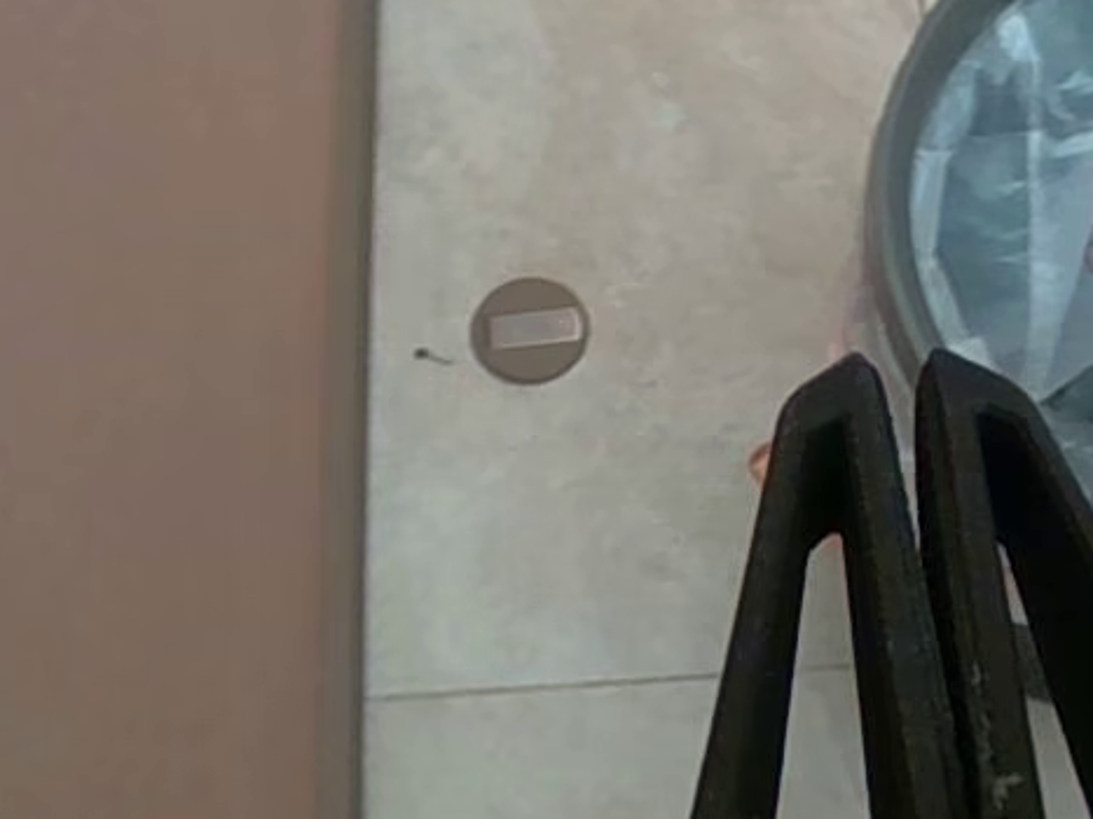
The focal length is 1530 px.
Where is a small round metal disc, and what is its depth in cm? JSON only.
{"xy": [532, 331], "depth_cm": 76.6}
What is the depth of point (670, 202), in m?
0.80
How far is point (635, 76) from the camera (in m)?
0.83
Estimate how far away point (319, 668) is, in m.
0.63
